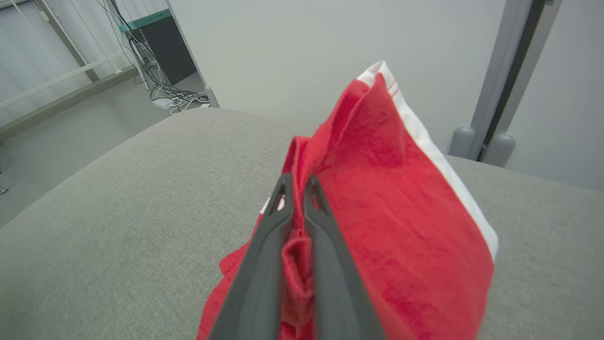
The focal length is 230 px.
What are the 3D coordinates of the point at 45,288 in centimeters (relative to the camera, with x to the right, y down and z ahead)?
(-28.2, 13.5, 23.7)

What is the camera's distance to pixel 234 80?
0.873 metres

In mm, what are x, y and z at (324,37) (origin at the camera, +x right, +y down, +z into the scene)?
(60, -312, 548)

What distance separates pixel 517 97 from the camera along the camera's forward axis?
1.296 feet

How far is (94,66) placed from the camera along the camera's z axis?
80.13 inches

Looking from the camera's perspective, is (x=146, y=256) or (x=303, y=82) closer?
(x=146, y=256)

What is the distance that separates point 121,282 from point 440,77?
23.24 inches

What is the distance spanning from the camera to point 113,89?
80.18 inches

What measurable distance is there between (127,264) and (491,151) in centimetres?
64.1

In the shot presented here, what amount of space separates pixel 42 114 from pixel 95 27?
879mm

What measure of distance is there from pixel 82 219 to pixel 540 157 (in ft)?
2.564

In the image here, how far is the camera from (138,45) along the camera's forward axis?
5.248 ft

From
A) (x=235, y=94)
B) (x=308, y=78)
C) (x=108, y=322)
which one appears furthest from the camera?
(x=235, y=94)

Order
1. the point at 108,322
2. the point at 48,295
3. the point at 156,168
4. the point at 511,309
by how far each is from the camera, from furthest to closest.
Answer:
the point at 156,168, the point at 48,295, the point at 108,322, the point at 511,309

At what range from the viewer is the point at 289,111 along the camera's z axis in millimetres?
794

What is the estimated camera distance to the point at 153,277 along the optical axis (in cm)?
21.8

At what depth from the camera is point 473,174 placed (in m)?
0.262

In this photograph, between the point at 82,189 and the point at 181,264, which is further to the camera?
the point at 82,189

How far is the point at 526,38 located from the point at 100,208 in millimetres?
698

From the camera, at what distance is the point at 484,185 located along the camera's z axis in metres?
0.244

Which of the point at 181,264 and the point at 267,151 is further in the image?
the point at 267,151

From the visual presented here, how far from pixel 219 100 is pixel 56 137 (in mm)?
1765

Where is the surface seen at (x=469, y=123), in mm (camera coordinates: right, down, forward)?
(355, -90, 474)
